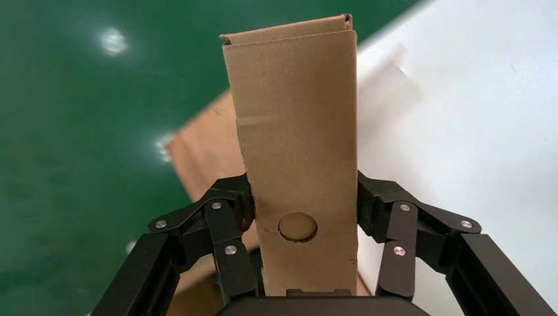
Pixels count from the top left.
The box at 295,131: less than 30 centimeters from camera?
yes
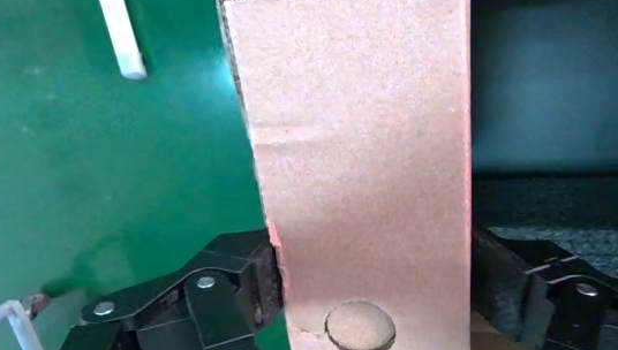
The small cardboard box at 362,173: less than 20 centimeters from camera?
yes
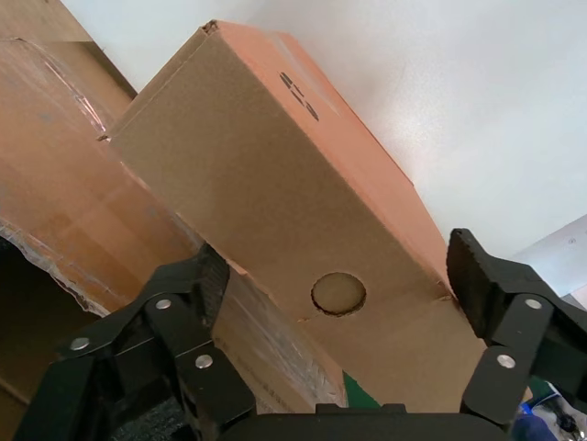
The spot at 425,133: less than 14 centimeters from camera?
no
